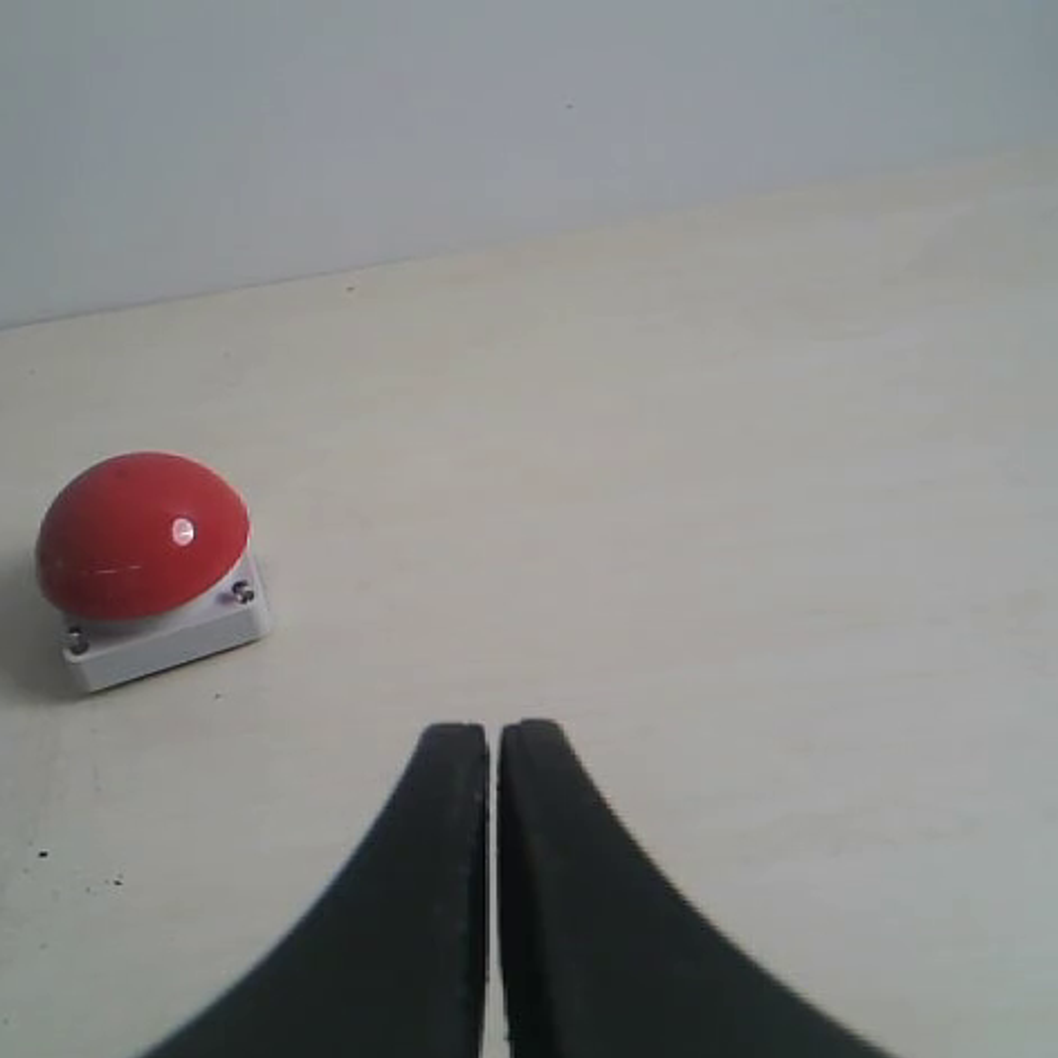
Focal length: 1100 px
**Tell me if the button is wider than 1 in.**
yes

